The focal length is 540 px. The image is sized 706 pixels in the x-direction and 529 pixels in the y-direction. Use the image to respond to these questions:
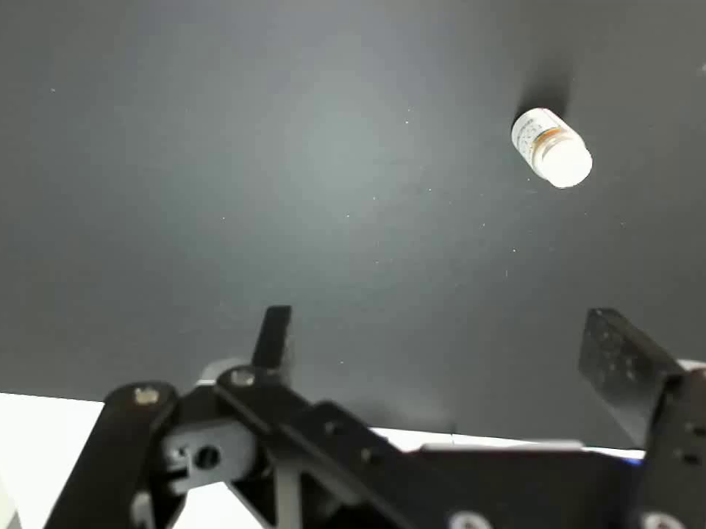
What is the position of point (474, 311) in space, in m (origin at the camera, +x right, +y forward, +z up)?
(0.163, 0.728, -0.064)

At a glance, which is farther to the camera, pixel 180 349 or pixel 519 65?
pixel 180 349

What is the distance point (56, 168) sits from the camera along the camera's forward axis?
61.4cm

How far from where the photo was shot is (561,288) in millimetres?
709

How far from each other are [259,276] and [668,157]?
50.1cm

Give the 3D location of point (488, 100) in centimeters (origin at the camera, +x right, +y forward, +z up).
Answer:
(14.4, 57.9, 17.5)

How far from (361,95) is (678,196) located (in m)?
0.39

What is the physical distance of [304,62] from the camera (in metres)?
0.56

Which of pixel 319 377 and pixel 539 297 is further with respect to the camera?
pixel 319 377

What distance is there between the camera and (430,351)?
76.5cm

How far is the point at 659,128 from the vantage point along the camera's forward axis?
0.60 metres

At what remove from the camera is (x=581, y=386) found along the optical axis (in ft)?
2.63

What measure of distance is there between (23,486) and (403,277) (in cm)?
78.0

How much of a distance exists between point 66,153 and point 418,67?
0.40 metres

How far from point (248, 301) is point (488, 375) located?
1.191 feet

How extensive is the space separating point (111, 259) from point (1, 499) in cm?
183.4

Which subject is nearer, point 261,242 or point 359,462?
point 359,462

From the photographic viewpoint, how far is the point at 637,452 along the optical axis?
0.89 m

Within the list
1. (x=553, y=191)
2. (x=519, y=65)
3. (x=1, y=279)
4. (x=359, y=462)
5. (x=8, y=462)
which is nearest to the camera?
(x=359, y=462)

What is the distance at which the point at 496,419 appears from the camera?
2.750 ft

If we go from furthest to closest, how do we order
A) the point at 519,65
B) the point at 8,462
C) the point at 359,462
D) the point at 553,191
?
the point at 8,462 > the point at 553,191 > the point at 519,65 > the point at 359,462

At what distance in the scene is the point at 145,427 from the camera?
97 mm

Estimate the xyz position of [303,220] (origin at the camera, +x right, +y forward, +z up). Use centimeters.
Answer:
(-6.0, 65.1, 5.4)
